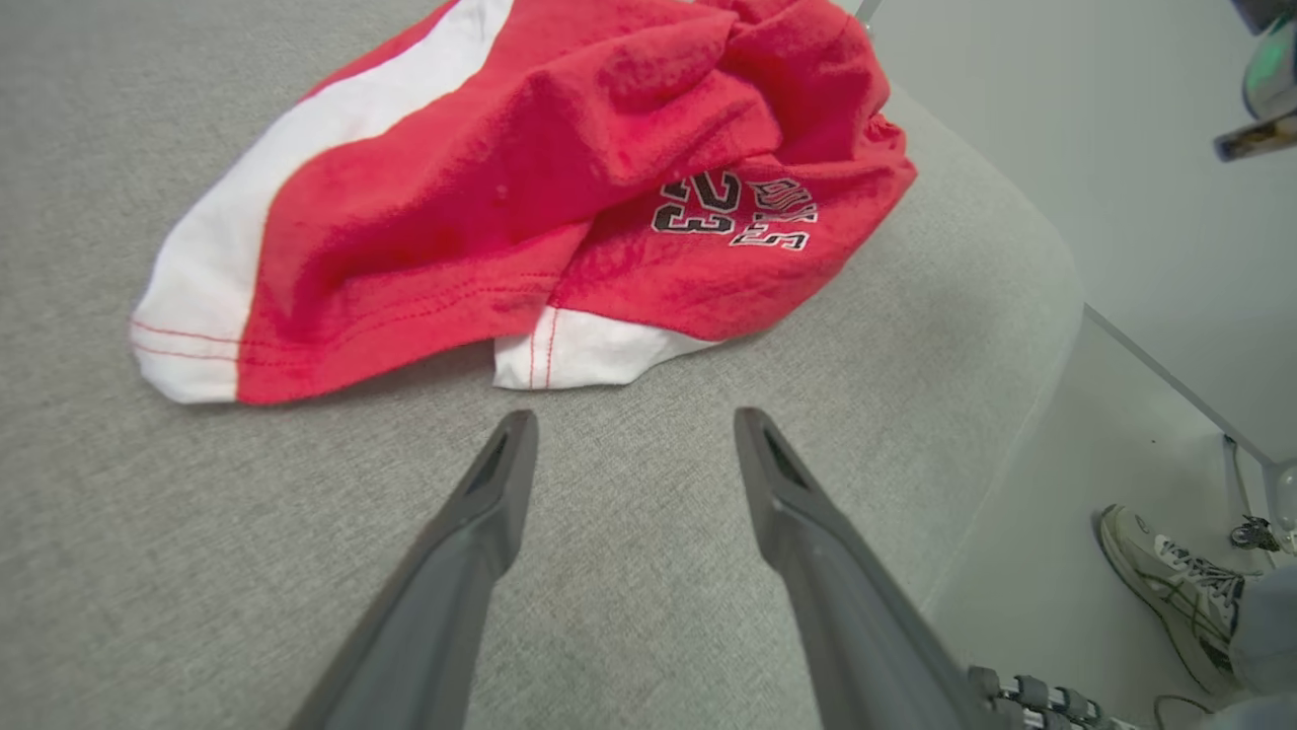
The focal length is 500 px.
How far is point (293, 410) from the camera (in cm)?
13.1
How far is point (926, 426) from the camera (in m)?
0.227
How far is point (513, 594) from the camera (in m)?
0.131
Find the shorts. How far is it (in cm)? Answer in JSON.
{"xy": [528, 172], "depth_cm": 14.0}
